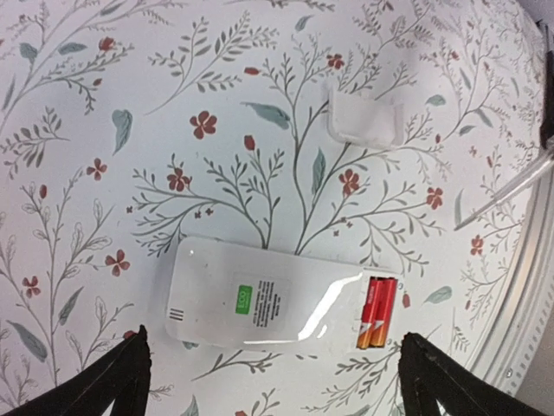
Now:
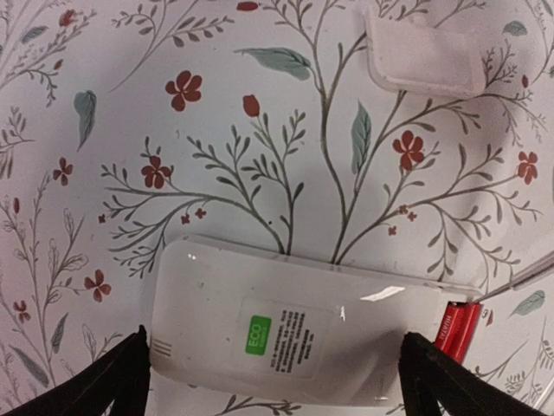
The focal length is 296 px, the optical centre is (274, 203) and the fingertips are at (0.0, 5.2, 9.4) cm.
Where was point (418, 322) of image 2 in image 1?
[351, 290]
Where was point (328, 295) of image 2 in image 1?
[290, 270]
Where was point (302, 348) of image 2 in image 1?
[273, 308]
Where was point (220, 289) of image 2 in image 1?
[219, 268]
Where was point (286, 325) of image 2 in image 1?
[262, 291]
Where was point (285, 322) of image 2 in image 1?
[261, 289]
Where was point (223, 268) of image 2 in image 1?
[222, 253]
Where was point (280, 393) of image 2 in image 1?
[259, 343]
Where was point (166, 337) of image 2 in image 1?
[179, 305]
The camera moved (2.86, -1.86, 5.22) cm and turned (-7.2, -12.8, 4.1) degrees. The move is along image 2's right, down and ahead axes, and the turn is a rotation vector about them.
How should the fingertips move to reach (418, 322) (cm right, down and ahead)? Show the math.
Match in image 1: (351, 290)
Lens distortion: too large to triangulate
Depth ~ 9.6 cm
Right of the camera ~ 5.4 cm
Down from the camera ~ 4.4 cm
Offset = (right, down, depth) - fingertips = (5.4, 4.4, 9.6) - (0.0, 5.2, 9.4) = (5.4, -0.8, 0.2) cm
Between the fingers? no
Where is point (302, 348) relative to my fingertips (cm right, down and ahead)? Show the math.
Match in image 1: (273, 308)
Lens distortion: too large to triangulate
Depth ~ 9.4 cm
Right of the camera ~ 1.0 cm
Down from the camera ~ 5.0 cm
Offset = (right, down, depth) - fingertips = (1.0, 5.0, 9.4) - (0.0, 5.2, 9.4) = (1.0, -0.2, 0.0) cm
Between the fingers? yes
